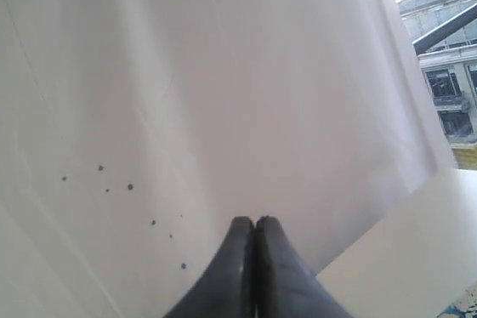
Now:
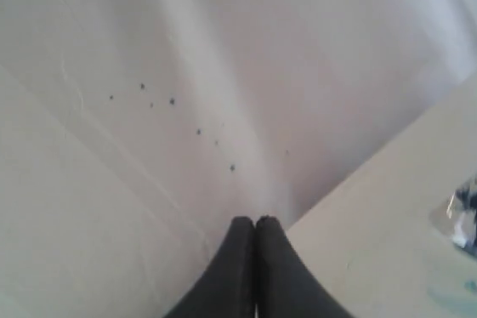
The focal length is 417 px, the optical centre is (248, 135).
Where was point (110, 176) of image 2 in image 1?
[45, 270]
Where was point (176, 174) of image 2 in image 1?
[121, 270]
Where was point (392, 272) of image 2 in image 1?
out of view
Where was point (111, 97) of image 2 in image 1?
[64, 178]
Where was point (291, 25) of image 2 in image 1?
[261, 120]
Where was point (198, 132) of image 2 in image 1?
[153, 223]
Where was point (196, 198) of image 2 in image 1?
[139, 297]
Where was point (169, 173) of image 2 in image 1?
[114, 267]
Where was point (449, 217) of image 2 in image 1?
out of view
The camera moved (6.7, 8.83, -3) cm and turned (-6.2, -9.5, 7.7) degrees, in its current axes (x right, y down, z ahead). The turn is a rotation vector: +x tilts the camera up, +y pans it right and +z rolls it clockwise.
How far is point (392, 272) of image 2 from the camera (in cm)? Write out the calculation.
In image 1: out of view, so can't triangulate
Estimated depth ≈ 54.8 cm
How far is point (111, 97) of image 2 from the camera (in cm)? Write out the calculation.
In image 1: (64, 178)
Lens distortion: small
Corrected for the turn = (64, 178) rotated by (6.2, 9.5, -7.7) degrees = (146, 150)
Shift in y = 150 - 97 = 53 px
Pixels from centre = 150 - 135 = 15 px
Depth = (focal length · move down - pixels from centre · move ahead) / shift = (417 · 8.83 - 15 · (-3)) / 53 = (3682.11 - (-45)) / 53 = 3727.11 / 53 = 70.3 cm
